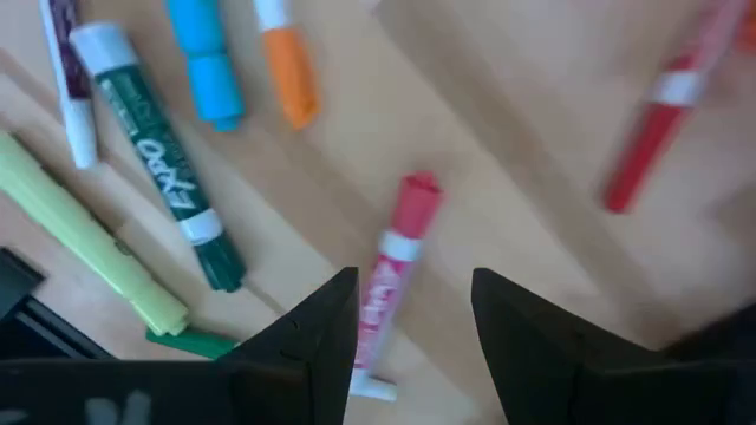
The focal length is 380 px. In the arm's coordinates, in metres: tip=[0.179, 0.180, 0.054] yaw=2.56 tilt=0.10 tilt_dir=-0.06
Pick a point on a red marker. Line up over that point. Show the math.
Red marker: pixel (680, 83)
Where the gripper would land: (416, 207)
Error right in the image ≈ 0.097 m
Error up in the image ≈ 0.049 m
Image right, in the arm's axes = (cos(yaw), sin(yaw)) = (cos(2.56), sin(2.56)) = (-0.836, 0.549)
Image up, in the arm's axes = (-sin(yaw), cos(yaw)) = (-0.549, -0.836)
Move = error right × image right + error up × image up = 0.097 × (-0.836, 0.549) + 0.049 × (-0.549, -0.836) = (-0.108, 0.012) m
Target = tip + move = (0.179, 0.180) + (-0.108, 0.012) = (0.071, 0.192) m
Distance to move = √((-0.108)² + 0.012²) = 0.109 m
Lined up to begin with (within 0.02 m)? 0.109 ≥ 0.02, so no
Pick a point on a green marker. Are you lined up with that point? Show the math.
Green marker: pixel (100, 43)
Where the gripper would land: (416, 207)
Error right in the image ≈ -0.118 m
Error up in the image ≈ 0.063 m
Image right, in the arm's axes = (cos(yaw), sin(yaw)) = (cos(2.56), sin(2.56)) = (-0.836, 0.549)
Image up, in the arm's axes = (-sin(yaw), cos(yaw)) = (-0.549, -0.836)
Move = error right × image right + error up × image up = -0.118 × (-0.836, 0.549) + 0.063 × (-0.549, -0.836) = (0.064, -0.117) m
Target = tip + move = (0.179, 0.180) + (0.064, -0.117) = (0.243, 0.063) m
Distance to move = √(0.064² + (-0.117)²) = 0.133 m
Lined up (within 0.02 m)? 0.133 ≥ 0.02, so no
